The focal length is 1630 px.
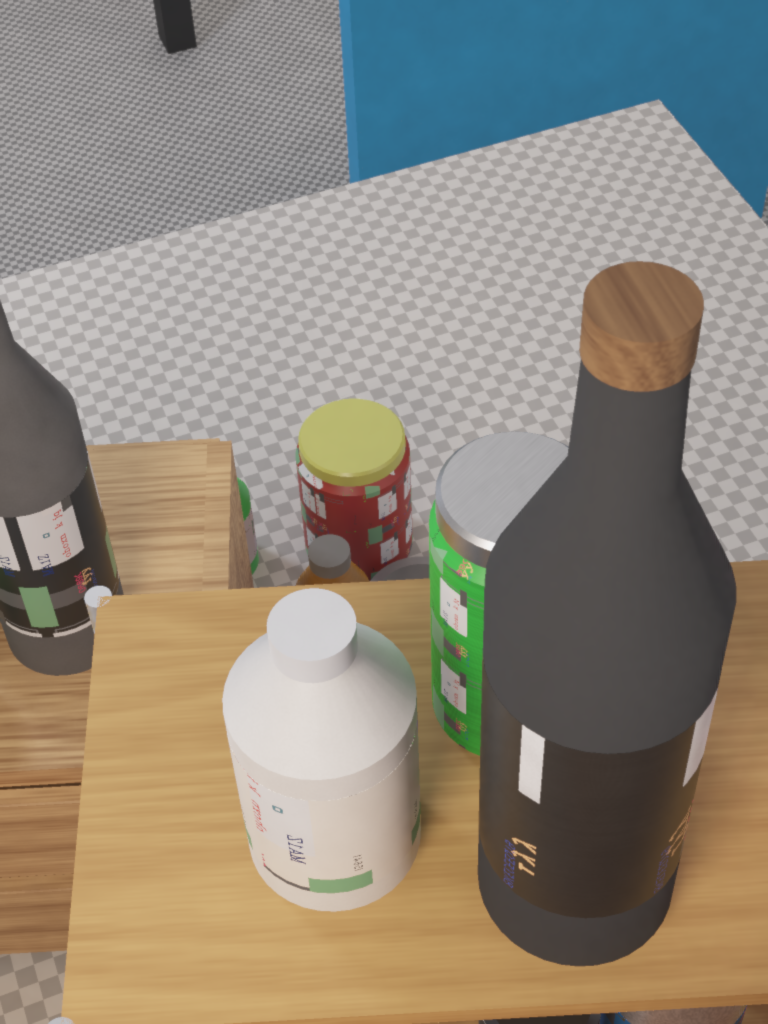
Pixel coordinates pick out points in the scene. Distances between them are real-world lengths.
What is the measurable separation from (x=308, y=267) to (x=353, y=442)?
38.1cm

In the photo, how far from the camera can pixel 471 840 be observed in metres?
0.65

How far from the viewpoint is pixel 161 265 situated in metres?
1.58

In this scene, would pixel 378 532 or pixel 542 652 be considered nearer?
pixel 542 652

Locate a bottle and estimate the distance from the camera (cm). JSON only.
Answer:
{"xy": [603, 644], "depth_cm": 46.5}

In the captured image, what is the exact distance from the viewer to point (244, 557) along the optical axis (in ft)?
3.84

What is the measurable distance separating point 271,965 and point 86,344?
0.98 metres

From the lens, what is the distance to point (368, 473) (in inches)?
48.21

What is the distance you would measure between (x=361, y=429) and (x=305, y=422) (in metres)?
0.04

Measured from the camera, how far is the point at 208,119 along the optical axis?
3.04 metres

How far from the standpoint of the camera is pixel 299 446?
124.5 centimetres

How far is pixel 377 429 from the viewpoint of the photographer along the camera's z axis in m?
1.25

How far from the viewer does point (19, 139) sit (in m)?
3.02

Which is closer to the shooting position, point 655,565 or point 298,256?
point 655,565

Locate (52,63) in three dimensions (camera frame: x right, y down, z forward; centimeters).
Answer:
(-64.5, -87.3, 317.3)

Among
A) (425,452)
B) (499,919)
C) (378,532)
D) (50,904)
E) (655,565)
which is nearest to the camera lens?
(655,565)

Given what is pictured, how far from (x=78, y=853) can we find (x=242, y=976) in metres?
0.09

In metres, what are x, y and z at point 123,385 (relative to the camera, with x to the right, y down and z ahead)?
(-0.236, -0.115, 1.478)
